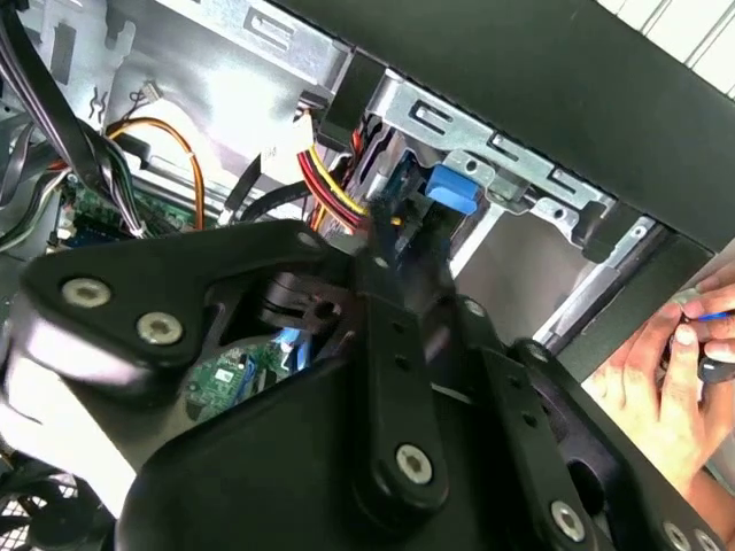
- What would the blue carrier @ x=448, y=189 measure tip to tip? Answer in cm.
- about 1.8 centimeters
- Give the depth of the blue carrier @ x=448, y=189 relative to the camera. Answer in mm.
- about 142 millimeters
